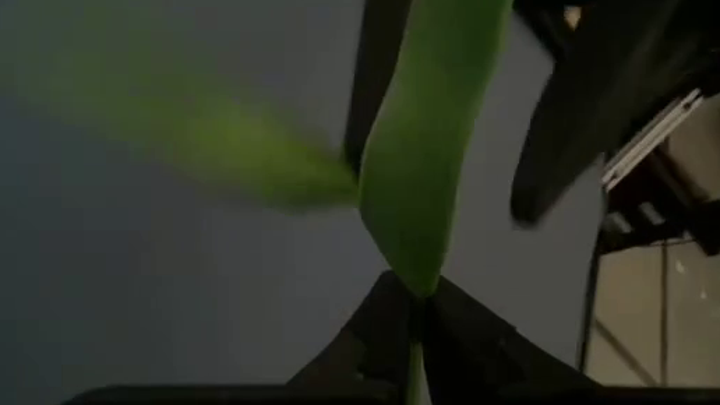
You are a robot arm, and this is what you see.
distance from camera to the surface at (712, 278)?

298.9 centimeters

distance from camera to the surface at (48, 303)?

19.0 centimeters

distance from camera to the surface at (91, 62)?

23.7 centimeters

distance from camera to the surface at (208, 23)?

28.7 centimeters

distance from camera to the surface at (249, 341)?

23.1 centimeters

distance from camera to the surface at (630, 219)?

68.7 centimeters

